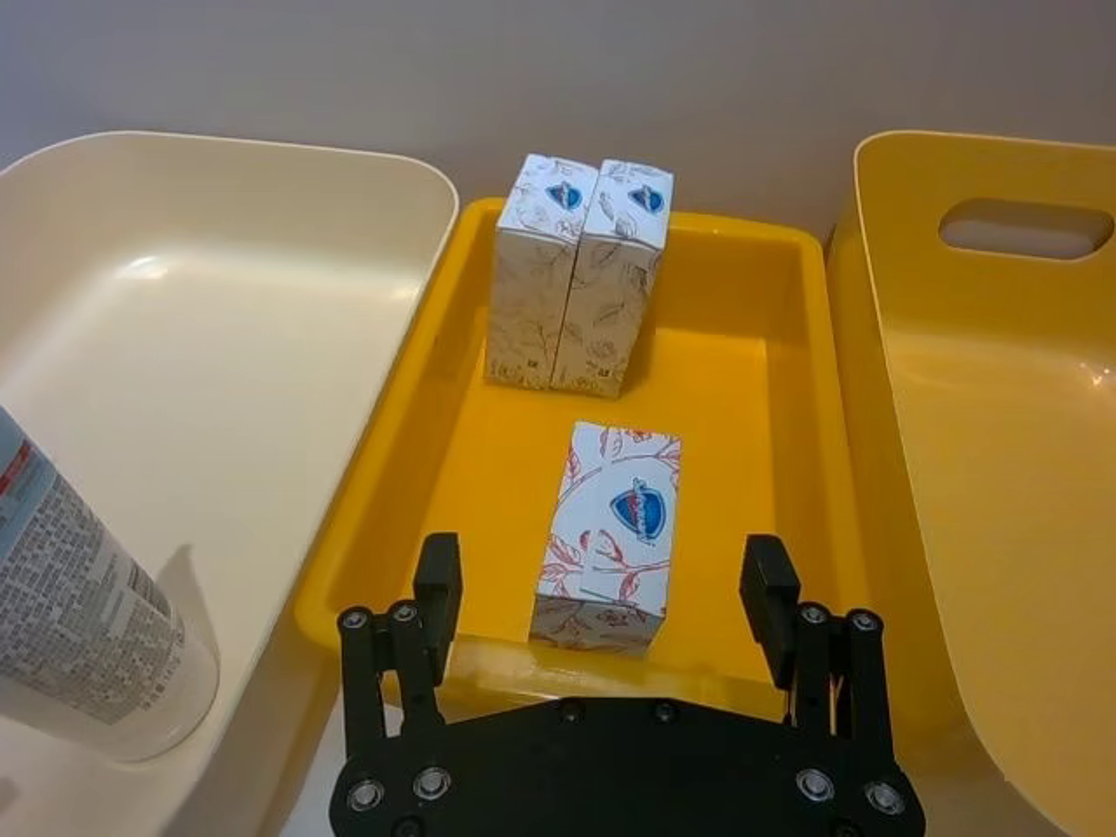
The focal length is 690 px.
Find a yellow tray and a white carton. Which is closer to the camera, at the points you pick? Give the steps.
Yellow tray: at (734, 365), depth ≈ 37.7 cm
White carton: at (541, 222), depth ≈ 28.6 cm
Depths: 28.6 < 37.7
Closer to the camera: white carton
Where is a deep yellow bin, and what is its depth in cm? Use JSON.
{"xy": [979, 356], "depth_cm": 38.3}
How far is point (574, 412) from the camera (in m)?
0.351
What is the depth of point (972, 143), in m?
0.313
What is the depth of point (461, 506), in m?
0.317
